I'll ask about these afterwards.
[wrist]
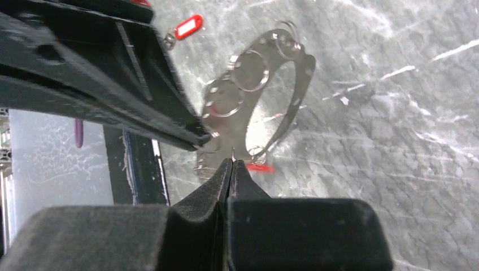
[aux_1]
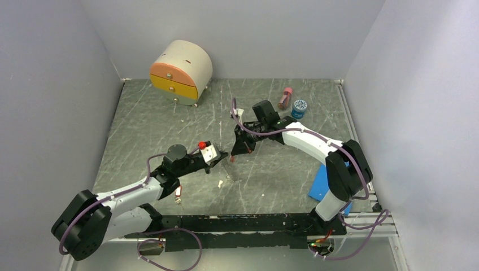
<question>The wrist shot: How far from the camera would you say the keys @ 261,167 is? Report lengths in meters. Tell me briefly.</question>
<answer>Somewhere near 0.278 m.</answer>
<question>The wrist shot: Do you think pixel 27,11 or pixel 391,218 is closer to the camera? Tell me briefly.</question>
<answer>Pixel 27,11 is closer to the camera.</answer>
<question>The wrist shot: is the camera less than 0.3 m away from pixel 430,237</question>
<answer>yep</answer>
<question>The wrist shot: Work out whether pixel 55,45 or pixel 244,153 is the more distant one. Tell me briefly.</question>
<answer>Pixel 244,153, by depth.</answer>
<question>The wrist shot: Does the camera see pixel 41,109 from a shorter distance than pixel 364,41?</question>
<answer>yep</answer>
